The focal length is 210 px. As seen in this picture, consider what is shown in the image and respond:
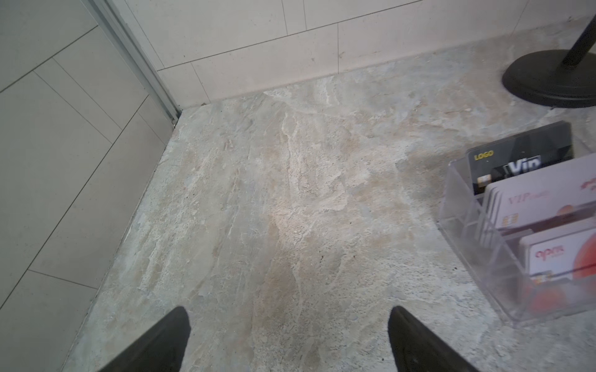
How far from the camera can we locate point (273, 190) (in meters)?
0.284

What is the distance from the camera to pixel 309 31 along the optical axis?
41.1 cm

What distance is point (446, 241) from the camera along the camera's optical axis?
0.203 m

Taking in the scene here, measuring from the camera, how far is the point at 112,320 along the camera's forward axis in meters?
0.232

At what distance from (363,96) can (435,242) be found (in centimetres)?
25.9

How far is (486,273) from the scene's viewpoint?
0.561 feet

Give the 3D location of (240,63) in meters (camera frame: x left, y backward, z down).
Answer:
(0.105, -0.447, -0.266)

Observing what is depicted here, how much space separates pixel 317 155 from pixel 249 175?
10.4 cm

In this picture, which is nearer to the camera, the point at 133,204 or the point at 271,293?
the point at 271,293

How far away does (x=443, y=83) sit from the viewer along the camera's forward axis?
336 mm

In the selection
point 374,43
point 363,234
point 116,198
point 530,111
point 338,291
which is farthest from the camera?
point 374,43

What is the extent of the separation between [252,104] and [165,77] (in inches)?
8.33

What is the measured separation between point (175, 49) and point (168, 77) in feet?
0.197

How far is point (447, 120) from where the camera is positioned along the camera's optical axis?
29.0cm

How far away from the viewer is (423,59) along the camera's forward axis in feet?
1.269

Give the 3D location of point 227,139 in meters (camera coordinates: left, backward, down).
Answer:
(0.112, -0.376, -0.094)

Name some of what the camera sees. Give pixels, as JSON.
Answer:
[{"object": "pale pink card", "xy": [542, 199]}, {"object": "clear box", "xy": [477, 245]}]

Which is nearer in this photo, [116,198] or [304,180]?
[304,180]
